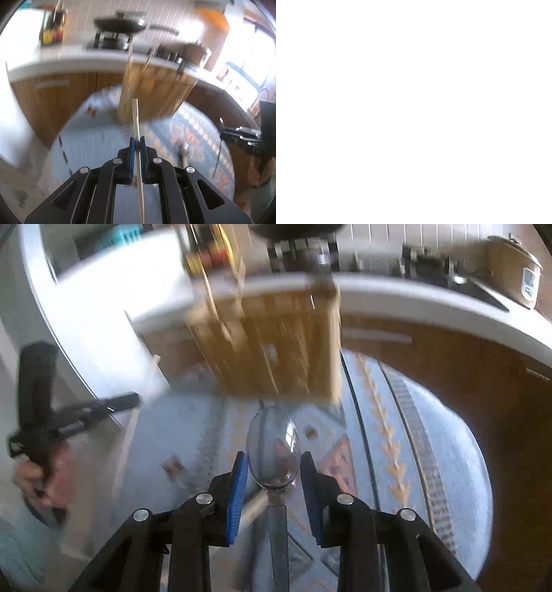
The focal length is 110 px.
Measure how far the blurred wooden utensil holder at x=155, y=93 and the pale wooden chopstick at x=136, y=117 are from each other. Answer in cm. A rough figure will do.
About 11 centimeters, straight-line.
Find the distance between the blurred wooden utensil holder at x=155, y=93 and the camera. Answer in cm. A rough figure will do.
23 centimeters, roughly.
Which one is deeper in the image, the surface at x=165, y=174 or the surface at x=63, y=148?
Looks like the surface at x=63, y=148.
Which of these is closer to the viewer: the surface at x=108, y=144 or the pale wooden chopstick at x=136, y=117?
The pale wooden chopstick at x=136, y=117 is closer.
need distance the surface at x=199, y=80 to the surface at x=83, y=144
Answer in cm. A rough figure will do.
I'd say 65 centimeters.
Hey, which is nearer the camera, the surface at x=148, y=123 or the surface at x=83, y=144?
The surface at x=83, y=144, it seems.
